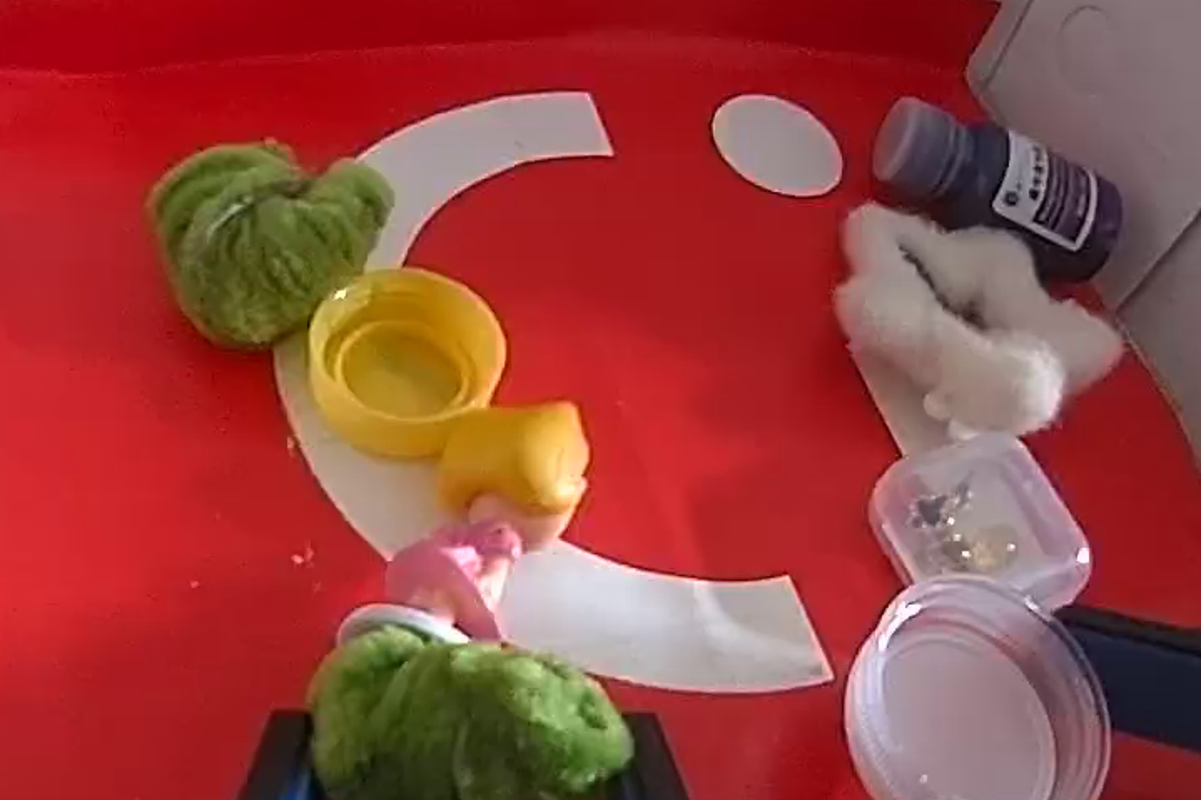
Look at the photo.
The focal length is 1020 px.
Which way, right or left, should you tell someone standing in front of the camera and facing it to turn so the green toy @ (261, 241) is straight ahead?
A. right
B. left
A
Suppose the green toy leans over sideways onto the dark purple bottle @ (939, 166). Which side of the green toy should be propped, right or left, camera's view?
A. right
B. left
A
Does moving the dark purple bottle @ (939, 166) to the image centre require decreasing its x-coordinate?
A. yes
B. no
A
